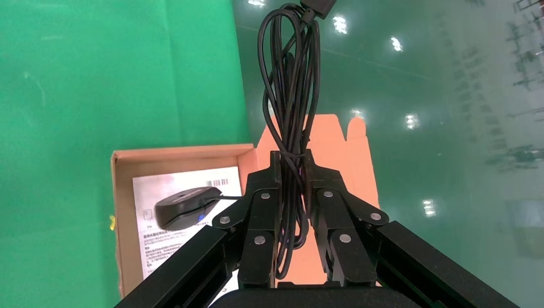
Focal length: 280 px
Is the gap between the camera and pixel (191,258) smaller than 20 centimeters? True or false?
true
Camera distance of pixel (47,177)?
I'd say 30.3 centimeters.
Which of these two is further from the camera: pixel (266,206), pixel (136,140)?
Pixel (136,140), it's more distant.
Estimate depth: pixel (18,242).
Approximately 28.1 centimeters.
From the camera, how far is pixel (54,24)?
33.6 centimeters.
